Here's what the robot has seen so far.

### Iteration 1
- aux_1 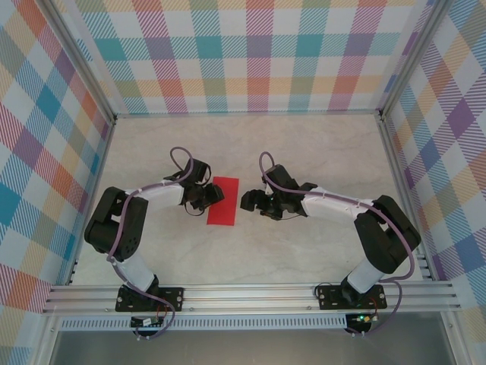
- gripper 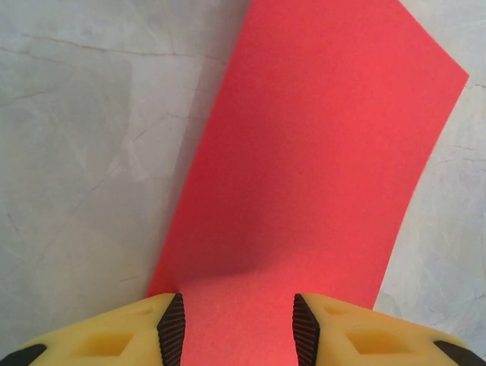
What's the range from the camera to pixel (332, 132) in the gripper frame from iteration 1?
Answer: 0.106 meters

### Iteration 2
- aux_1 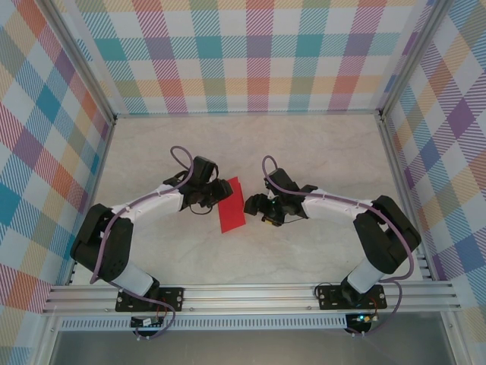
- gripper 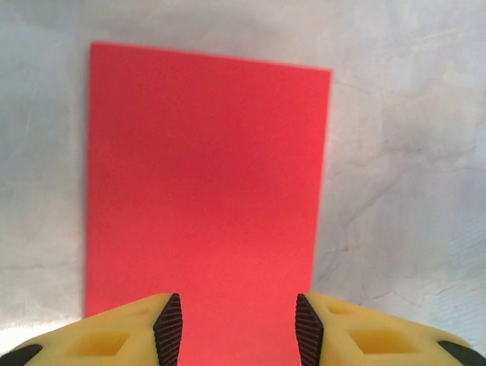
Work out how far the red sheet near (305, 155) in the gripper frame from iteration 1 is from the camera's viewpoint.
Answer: 0.103 meters
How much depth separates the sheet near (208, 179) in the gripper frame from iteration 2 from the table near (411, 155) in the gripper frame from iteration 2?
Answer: 0.101 meters
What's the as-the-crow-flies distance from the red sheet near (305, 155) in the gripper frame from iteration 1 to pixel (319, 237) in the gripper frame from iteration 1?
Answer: 0.031 meters
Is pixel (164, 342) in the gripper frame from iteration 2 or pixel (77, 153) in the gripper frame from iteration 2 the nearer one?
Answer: Pixel (164, 342) in the gripper frame from iteration 2
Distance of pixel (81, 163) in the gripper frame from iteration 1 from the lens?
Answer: 0.073 meters
